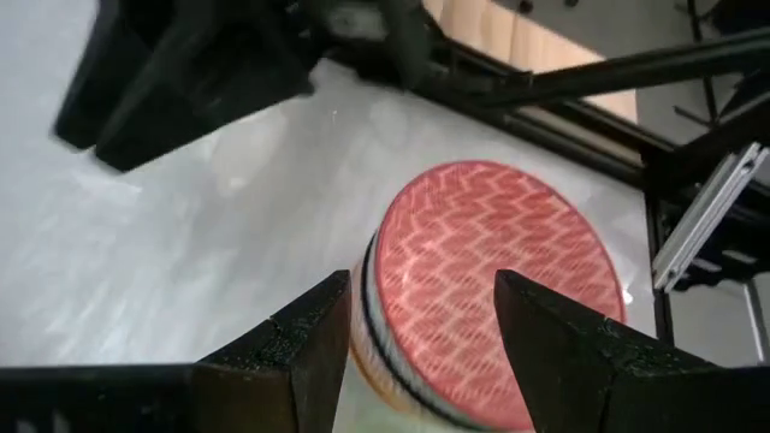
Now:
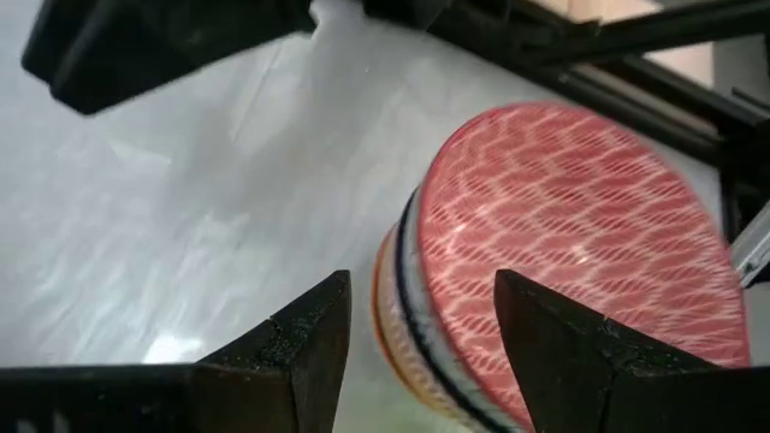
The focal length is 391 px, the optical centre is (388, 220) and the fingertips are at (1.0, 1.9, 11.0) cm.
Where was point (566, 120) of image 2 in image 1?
[493, 172]
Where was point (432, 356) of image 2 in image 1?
[393, 366]
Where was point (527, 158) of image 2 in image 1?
[465, 201]
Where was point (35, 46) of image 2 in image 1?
[67, 114]
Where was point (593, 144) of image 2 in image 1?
[515, 189]
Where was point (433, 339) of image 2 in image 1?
[392, 352]
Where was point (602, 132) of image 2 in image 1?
[520, 180]
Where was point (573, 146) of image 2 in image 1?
[500, 190]
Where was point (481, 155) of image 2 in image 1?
[428, 200]
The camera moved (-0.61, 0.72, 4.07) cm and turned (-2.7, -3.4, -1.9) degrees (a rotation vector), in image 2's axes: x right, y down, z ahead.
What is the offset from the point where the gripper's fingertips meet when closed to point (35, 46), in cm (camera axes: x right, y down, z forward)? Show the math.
Same point in image 1: (67, 114)
Lens distortion: small
Without the rotation = (67, 114) rotated by (2.7, 3.4, 1.9) degrees = (104, 89)
Shift in x = 104 − 35 = 69 px
Pixels from centre = 104 − 388 = -284 px
Depth = (focal length × move right − pixels from centre × move ahead) ÷ shift = (391 × (-0.61) − (-284) × 4.07) ÷ 69 = (-238.51 − (-1155.88)) ÷ 69 = 917.37 ÷ 69 = 13.3 cm
Right of the camera ≈ -12.2 cm
Down from the camera ≈ -6.0 cm
Offset = (right, down, depth) − fingertips = (-12.2, -6.0, 13.3) − (1.0, 1.9, 11.0) = (-13.2, -7.9, 2.3) cm
Between the fingers? no
